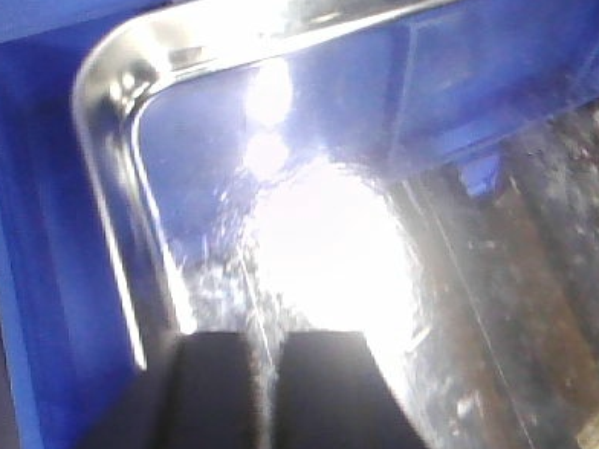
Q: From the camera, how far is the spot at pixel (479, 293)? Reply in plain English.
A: The camera sees the spot at pixel (479, 293) at a depth of 25 cm.
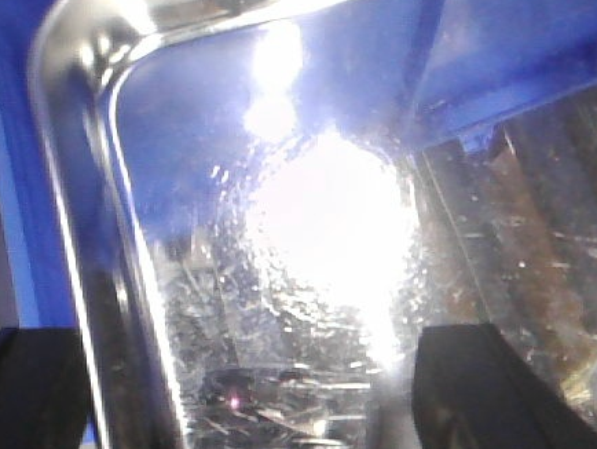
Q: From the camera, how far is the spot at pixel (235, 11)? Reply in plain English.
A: The camera sees the spot at pixel (235, 11) at a depth of 14 cm.
